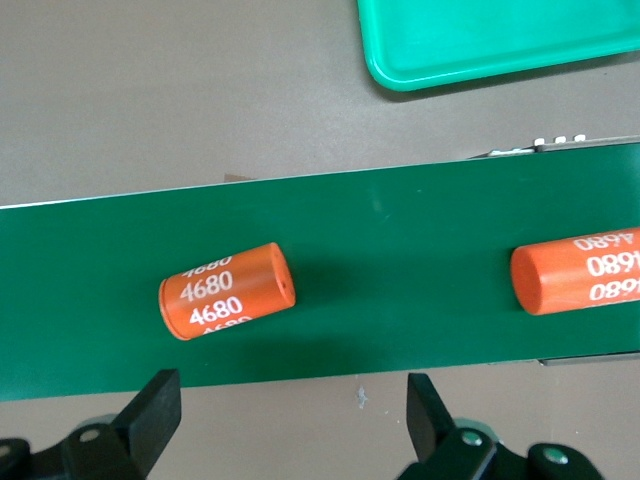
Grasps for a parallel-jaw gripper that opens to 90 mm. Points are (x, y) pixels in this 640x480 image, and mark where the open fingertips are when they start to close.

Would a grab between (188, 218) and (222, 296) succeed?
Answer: No

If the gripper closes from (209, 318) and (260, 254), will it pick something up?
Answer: No

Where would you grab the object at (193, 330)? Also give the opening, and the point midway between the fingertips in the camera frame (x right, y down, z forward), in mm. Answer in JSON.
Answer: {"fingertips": [[216, 242], [248, 330]], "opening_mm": 66, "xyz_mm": [-63, 32, 271]}

